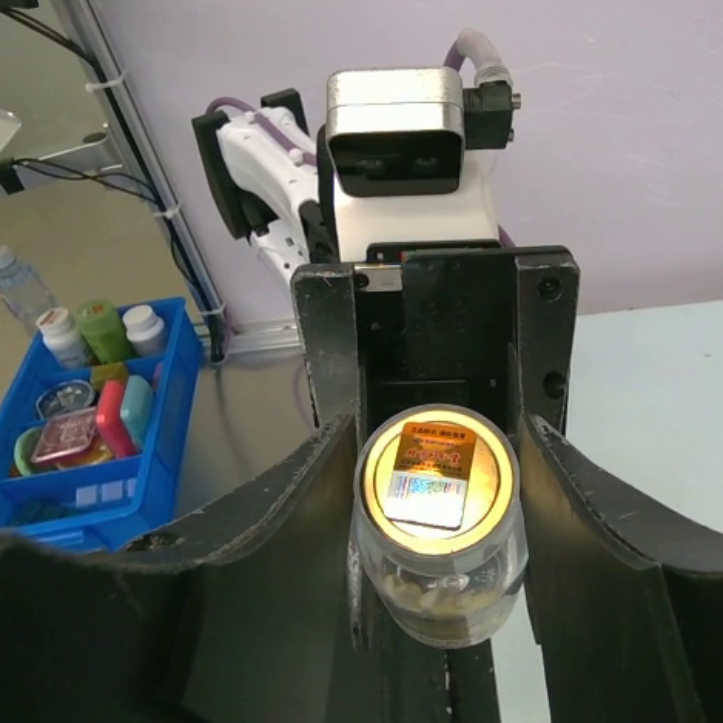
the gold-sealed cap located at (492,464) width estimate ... 3.6 centimeters
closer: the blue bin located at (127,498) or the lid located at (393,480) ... The lid
